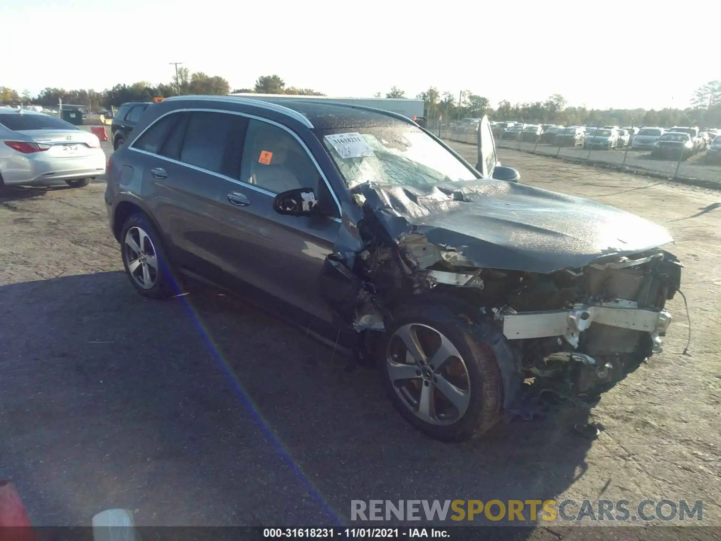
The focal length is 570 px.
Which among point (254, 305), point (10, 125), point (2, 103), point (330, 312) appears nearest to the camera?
point (330, 312)

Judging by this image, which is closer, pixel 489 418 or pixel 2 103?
pixel 489 418

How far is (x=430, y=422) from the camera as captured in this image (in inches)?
130

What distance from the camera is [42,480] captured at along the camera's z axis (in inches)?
115

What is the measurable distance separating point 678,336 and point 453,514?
3.25 m

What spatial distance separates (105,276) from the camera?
6148mm

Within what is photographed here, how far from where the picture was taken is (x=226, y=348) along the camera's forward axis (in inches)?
176

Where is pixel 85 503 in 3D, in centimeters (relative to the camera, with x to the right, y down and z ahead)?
(-134, 113, 276)

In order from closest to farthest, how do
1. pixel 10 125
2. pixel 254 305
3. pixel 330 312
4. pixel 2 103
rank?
1. pixel 330 312
2. pixel 254 305
3. pixel 10 125
4. pixel 2 103

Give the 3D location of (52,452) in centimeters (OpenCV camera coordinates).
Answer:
(-170, 101, 314)

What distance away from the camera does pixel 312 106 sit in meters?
4.48

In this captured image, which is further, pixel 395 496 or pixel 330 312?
pixel 330 312

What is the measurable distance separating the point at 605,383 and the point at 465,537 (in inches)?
46.9

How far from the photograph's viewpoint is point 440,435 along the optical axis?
10.6 ft

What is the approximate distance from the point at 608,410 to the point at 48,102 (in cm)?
7801

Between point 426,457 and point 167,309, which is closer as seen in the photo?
point 426,457

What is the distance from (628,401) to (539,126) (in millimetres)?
41409

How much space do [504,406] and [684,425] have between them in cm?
139

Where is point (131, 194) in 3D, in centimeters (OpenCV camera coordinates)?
(-212, -71, 525)

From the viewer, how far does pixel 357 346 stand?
368 centimetres

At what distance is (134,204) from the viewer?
528cm

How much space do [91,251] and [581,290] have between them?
607cm

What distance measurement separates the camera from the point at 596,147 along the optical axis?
113 feet
